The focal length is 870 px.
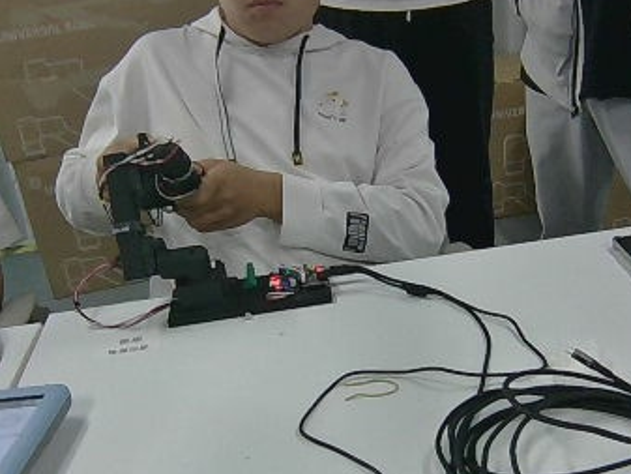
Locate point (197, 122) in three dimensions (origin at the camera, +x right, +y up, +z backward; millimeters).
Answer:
(-181, 175, -1367)

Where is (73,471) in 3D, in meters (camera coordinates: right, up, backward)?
(-0.222, -0.215, -0.796)

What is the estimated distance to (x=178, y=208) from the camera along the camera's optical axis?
1169 mm

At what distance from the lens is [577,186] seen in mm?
1737

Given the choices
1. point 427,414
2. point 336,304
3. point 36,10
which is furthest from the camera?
point 36,10

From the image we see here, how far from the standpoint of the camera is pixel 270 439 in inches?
31.42

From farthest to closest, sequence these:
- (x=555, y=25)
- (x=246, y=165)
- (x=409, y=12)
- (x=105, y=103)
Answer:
1. (x=409, y=12)
2. (x=555, y=25)
3. (x=105, y=103)
4. (x=246, y=165)

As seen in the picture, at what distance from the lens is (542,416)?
738 millimetres

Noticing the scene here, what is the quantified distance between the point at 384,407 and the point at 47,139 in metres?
2.19

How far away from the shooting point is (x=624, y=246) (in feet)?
3.41

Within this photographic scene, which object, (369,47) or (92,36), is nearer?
(369,47)

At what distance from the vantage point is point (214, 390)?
0.89 m

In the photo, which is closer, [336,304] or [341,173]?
[336,304]

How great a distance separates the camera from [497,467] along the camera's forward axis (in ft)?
2.31

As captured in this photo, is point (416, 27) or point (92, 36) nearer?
point (416, 27)

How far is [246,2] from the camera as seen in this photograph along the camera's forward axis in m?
1.30

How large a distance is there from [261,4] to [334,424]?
0.71 metres

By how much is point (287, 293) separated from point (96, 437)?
299 mm

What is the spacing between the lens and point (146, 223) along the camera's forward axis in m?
1.09

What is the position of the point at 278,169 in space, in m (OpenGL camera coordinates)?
(-0.057, 0.102, -1.346)

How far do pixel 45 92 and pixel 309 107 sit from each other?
5.250 feet

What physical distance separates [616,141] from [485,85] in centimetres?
50.4

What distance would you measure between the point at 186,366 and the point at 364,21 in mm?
1208
